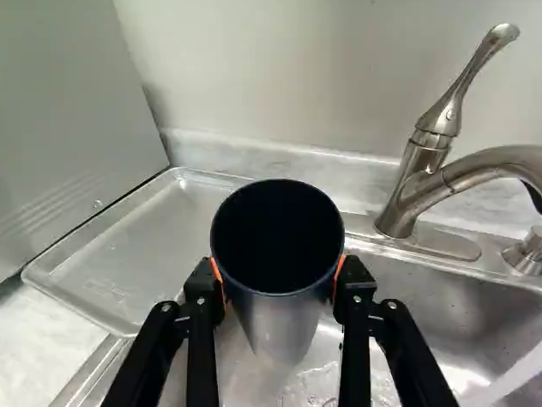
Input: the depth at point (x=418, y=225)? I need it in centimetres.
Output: I'd estimate 35.4 centimetres.
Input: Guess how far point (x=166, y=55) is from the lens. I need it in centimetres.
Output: It's roughly 41.2 centimetres from the lens.
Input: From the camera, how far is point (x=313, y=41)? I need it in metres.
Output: That's 0.323 metres.
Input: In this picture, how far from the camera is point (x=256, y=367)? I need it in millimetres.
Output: It's 369 millimetres away.
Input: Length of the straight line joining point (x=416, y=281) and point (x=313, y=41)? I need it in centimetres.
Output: ~40.9 centimetres
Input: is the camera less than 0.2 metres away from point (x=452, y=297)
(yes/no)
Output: No
